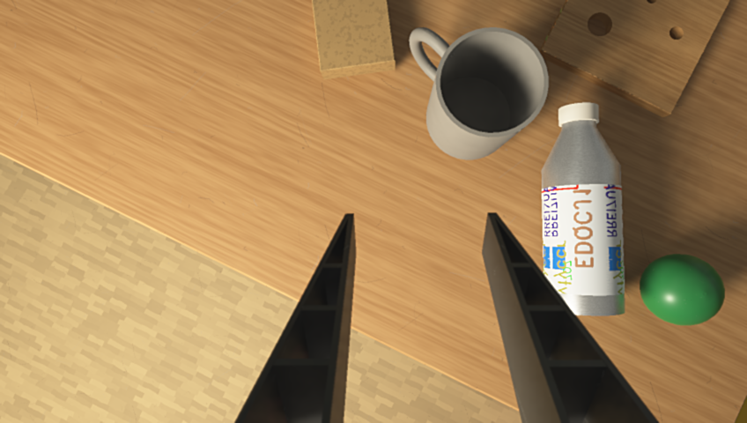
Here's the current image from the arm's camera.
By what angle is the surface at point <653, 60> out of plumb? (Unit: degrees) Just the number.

90

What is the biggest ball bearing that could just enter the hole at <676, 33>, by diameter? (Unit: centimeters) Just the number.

1

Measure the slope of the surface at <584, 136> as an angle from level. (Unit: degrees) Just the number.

28

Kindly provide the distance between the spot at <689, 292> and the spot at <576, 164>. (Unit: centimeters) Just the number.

13

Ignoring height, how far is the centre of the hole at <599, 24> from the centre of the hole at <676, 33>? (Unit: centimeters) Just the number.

6

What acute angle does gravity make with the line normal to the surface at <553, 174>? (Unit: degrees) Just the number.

63

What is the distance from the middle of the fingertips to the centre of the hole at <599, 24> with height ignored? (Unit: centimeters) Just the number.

25

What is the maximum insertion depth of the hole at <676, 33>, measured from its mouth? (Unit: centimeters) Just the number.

1

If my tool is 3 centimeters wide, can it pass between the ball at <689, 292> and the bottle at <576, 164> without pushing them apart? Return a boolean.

false

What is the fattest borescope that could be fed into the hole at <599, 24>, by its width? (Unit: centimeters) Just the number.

2

